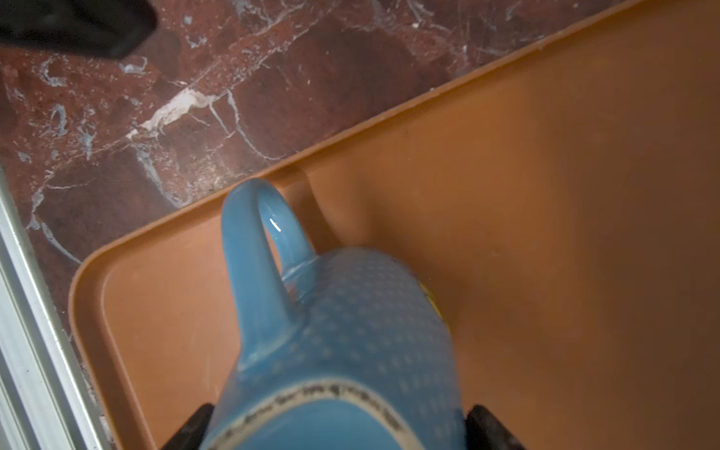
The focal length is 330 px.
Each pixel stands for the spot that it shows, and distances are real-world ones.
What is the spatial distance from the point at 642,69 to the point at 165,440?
0.970 ft

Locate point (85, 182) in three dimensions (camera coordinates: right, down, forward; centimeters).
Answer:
(-15.6, -2.2, 17.5)

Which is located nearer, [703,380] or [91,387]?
[703,380]

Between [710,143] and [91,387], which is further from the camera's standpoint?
[91,387]

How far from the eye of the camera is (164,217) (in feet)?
0.52

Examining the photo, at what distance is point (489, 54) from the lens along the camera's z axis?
16.2 cm

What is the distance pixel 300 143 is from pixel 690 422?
0.730ft

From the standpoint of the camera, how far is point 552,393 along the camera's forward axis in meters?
0.16

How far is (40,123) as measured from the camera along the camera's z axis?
17.5 cm

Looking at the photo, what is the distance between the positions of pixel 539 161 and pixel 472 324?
0.08 metres

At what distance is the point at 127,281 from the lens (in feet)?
0.56

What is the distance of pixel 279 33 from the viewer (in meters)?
0.17

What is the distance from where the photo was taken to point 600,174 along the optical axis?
0.16 meters

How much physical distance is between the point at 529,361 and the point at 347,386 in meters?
0.14

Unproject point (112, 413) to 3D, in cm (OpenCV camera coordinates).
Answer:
(-13.5, 9.6, 16.6)

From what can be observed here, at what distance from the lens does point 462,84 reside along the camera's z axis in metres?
0.15
